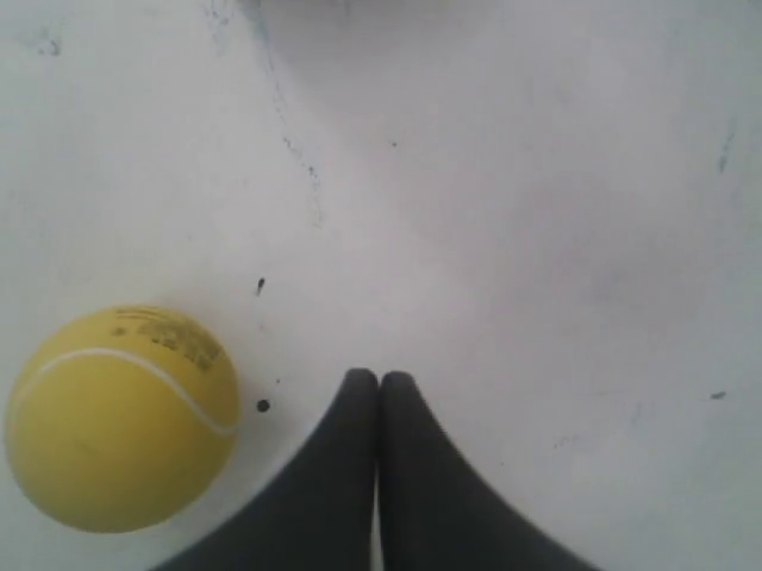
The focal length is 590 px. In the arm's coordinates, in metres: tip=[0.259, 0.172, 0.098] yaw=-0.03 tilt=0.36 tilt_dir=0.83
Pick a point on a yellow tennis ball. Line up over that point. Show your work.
Yellow tennis ball: pixel (123, 409)
Where the gripper would land: (312, 327)
Error right in the image ≈ -0.052 m
Error up in the image ≈ -0.005 m
Image right, in the arm's axes = (cos(yaw), sin(yaw)) = (cos(-0.03), sin(-0.03)) = (1.000, -0.030)
Image up, in the arm's axes = (-sin(yaw), cos(yaw)) = (0.030, 1.000)
Move = error right · image right + error up · image up = -0.052 · (1.000, -0.030) + (-0.005) · (0.030, 1.000) = (-0.052, -0.003) m
New position = tip + move = (0.259, 0.172) + (-0.052, -0.003) = (0.207, 0.169) m
Distance to move = √((-0.052)² + (-0.003)²) = 0.052 m
Lined up before moving (within 0.02 m)? 0.052 ≥ 0.02, so no
